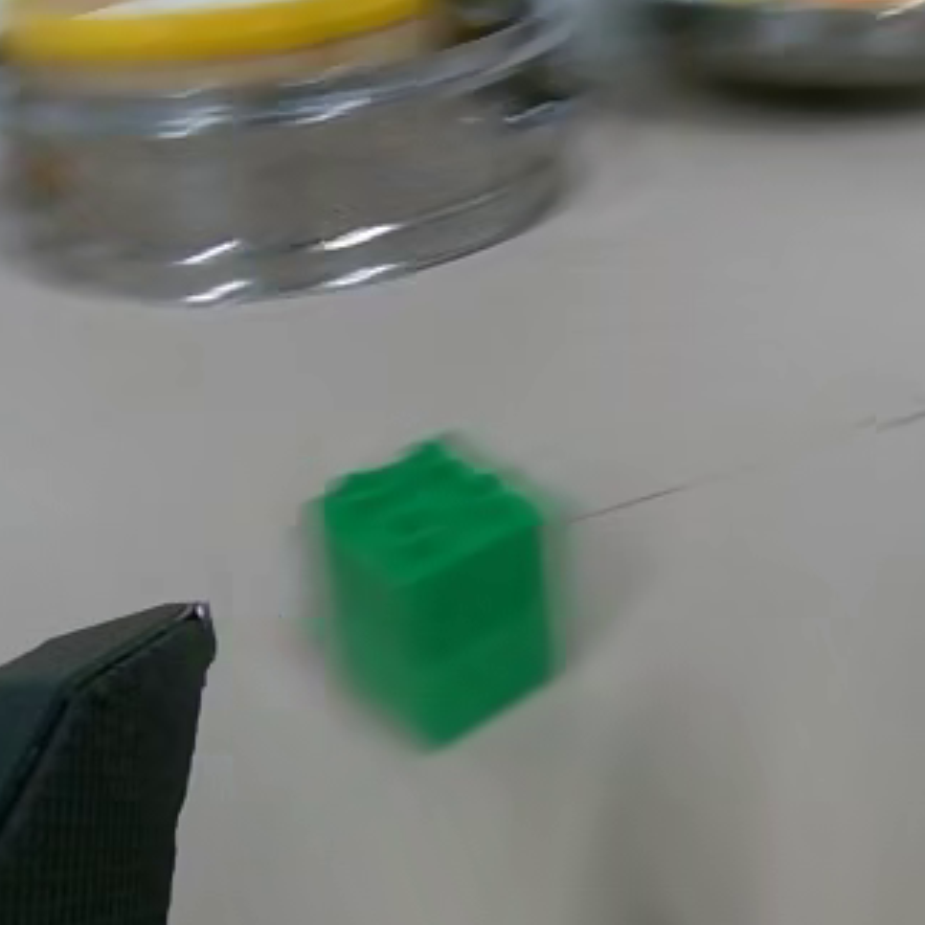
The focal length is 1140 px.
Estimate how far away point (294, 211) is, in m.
0.361
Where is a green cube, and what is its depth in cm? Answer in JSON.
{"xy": [429, 541], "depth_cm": 18.6}
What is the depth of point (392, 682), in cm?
19.9
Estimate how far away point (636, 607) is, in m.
0.232
